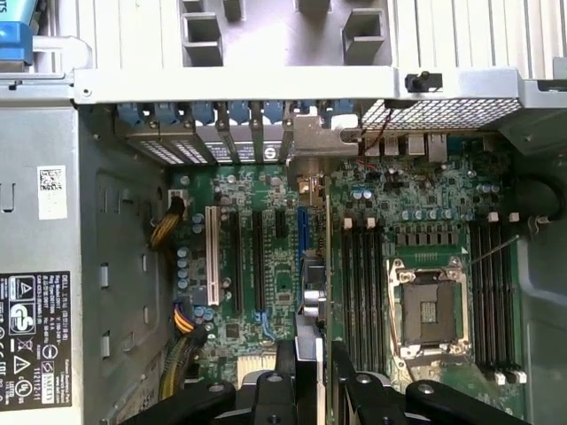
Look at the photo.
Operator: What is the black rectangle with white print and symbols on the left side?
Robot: It is a printed label stuck on a grey metal surface.
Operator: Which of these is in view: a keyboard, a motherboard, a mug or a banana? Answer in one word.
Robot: Motherboard
Operator: So which is further, the surface at (445, 33) or the surface at (55, 297)?
Robot: The surface at (445, 33) is more distant.
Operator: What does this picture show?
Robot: A black gripper reaches into an open metal computer case, with a green circuit board and its slots exposed.
